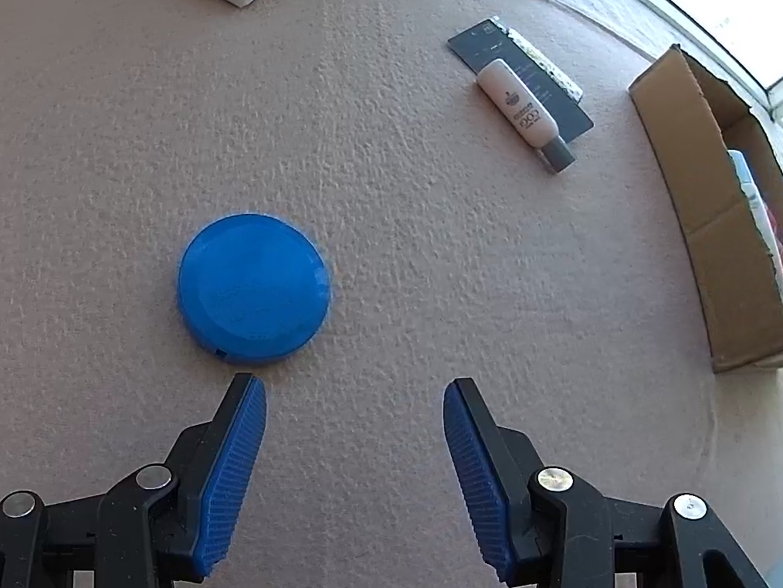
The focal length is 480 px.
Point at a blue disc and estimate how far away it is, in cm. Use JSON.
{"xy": [251, 282], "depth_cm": 14.8}
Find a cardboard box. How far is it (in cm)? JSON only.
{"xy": [693, 115], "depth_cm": 27.8}
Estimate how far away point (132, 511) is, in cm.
6.5
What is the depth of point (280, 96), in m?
0.20
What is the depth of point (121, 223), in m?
0.15
